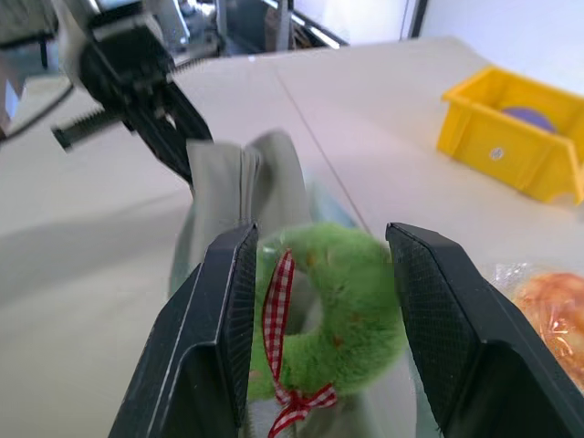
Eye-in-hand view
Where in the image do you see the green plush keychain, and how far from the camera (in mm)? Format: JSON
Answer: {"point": [333, 311], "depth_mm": 98}
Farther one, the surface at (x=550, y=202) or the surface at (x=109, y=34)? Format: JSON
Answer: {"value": "surface at (x=550, y=202)"}
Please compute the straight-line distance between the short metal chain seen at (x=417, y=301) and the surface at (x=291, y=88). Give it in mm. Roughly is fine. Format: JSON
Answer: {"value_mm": null}
